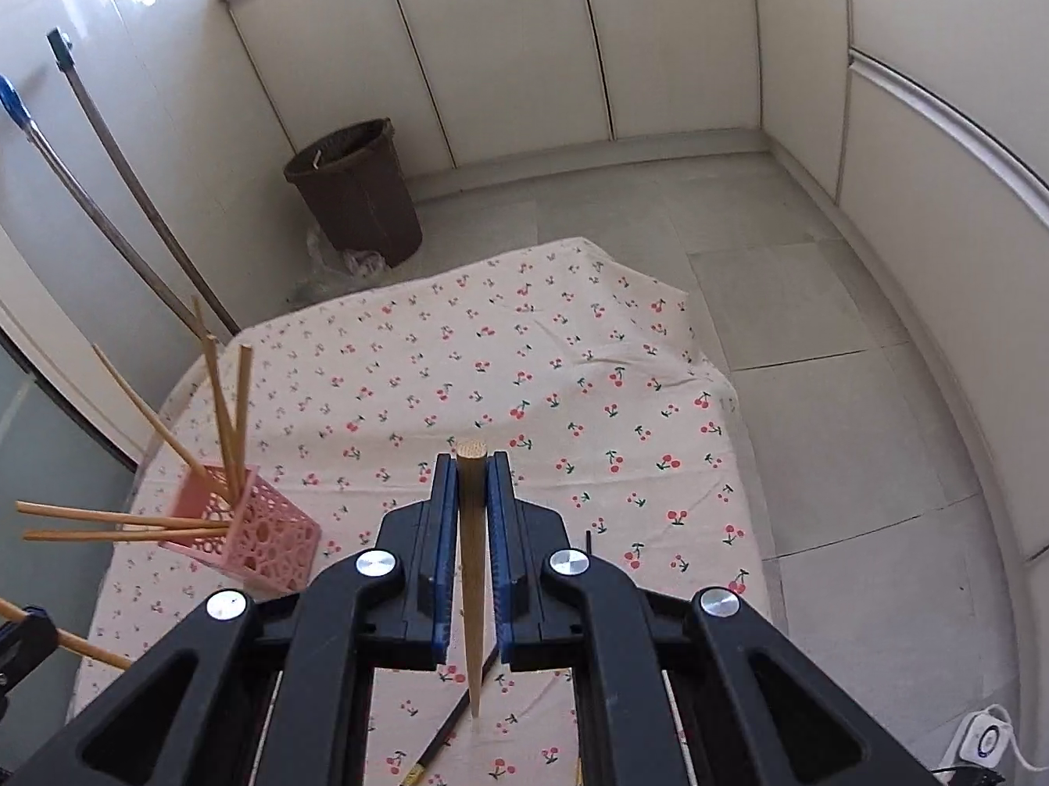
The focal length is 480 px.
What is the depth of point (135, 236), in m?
0.641
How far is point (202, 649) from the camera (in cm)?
5.3
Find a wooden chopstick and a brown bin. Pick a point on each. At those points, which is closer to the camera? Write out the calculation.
Wooden chopstick: pixel (157, 521), depth ~ 27.3 cm
Brown bin: pixel (348, 176), depth ~ 89.3 cm
Depths: 27.3 < 89.3
Answer: wooden chopstick
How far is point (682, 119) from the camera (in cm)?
99.9
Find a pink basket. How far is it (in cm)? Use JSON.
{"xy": [270, 543], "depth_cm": 30.6}
